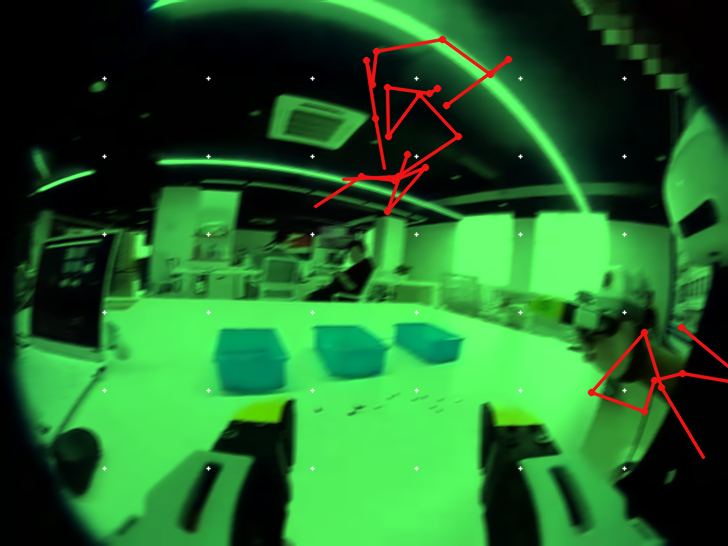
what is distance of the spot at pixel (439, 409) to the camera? about 1.1ft
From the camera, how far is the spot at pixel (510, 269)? about 14.3ft
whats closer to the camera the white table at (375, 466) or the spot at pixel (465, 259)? the white table at (375, 466)
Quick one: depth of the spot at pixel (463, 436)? about 0.8ft
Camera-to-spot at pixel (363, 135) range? about 8.0ft
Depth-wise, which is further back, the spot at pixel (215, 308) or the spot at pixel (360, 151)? the spot at pixel (360, 151)
